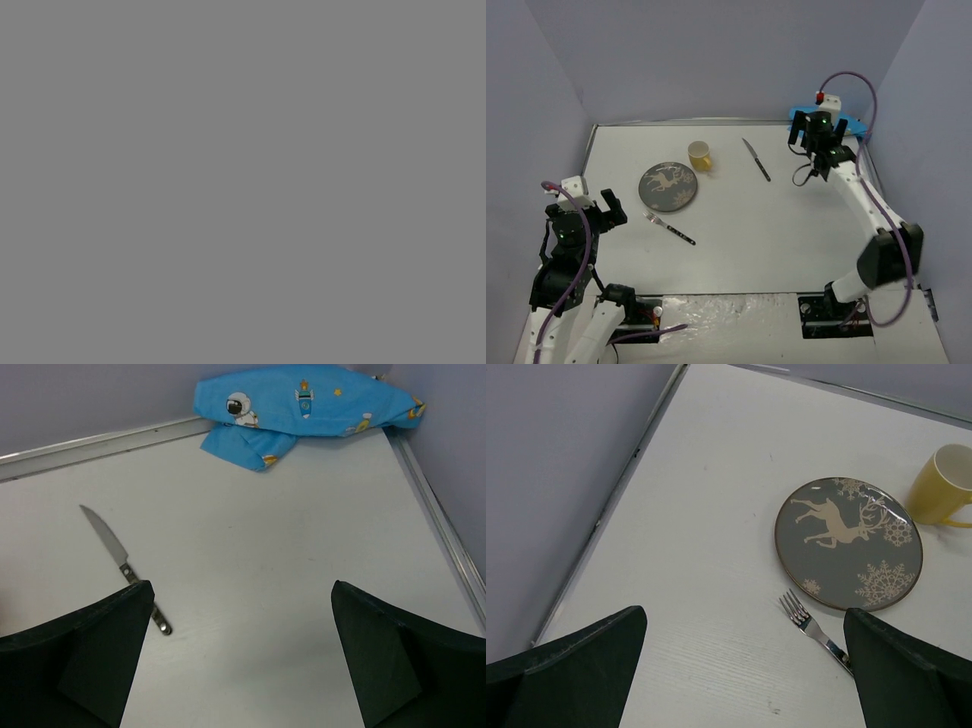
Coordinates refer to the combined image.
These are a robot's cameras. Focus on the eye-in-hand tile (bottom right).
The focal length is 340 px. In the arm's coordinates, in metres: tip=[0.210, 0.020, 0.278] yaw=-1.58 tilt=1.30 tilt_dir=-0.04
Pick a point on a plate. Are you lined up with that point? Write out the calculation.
Plate: pixel (849, 541)
Spot straight below the gripper: (731, 682)
Offset right in the image ≈ 0.161 m
Offset up in the image ≈ 0.196 m
Image right, in the arm's axes = (cos(yaw), sin(yaw)) = (cos(-1.58), sin(-1.58)) = (-0.009, -1.000)
Image up, in the arm's axes = (-sin(yaw), cos(yaw)) = (1.000, -0.009)
Move = offset right × image right + offset up × image up = 0.161 × (-0.009, -1.000) + 0.196 × (1.000, -0.009) = (0.195, -0.163) m
Target = tip + move = (0.210, 0.020) + (0.195, -0.163) = (0.405, -0.143) m
Length of the move = √(0.195² + (-0.163)²) = 0.254 m
Lined up (within 0.02 m)? 0.254 ≥ 0.02, so no
